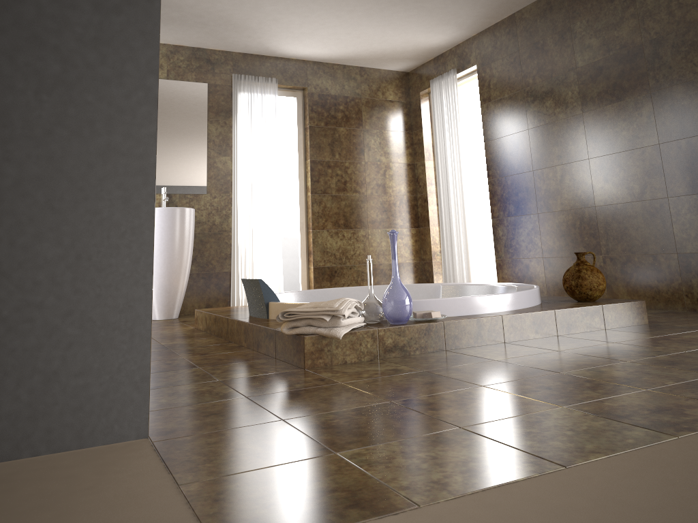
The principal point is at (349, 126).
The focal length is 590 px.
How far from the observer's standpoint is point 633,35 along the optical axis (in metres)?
4.15

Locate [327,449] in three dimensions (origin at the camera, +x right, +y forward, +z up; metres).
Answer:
(-0.05, 1.32, -0.72)

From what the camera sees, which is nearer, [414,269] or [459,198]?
[459,198]

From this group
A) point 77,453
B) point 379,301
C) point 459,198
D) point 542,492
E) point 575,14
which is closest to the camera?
point 542,492

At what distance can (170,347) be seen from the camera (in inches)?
122

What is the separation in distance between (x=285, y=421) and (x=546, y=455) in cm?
68

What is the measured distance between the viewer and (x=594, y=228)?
14.3 ft

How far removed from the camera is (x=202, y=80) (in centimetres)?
570

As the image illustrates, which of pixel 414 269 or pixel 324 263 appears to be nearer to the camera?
pixel 324 263

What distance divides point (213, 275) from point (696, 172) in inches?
155

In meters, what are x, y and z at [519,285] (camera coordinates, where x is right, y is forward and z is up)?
(1.05, 3.65, -0.99)

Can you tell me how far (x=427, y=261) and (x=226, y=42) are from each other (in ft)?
10.1

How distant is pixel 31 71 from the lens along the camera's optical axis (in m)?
1.53

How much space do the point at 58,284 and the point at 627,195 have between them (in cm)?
377

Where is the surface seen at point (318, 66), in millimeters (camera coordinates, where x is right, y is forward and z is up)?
(-325, 6307, 640)

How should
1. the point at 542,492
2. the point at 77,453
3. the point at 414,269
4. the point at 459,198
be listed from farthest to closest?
the point at 414,269, the point at 459,198, the point at 77,453, the point at 542,492

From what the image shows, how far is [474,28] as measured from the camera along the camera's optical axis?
220 inches

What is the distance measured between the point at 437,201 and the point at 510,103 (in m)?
1.59

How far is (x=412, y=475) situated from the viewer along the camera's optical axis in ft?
3.70

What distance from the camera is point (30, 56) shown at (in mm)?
1539

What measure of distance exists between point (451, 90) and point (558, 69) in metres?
1.39

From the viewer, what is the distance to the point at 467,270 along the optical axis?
18.2 feet

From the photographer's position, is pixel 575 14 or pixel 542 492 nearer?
pixel 542 492
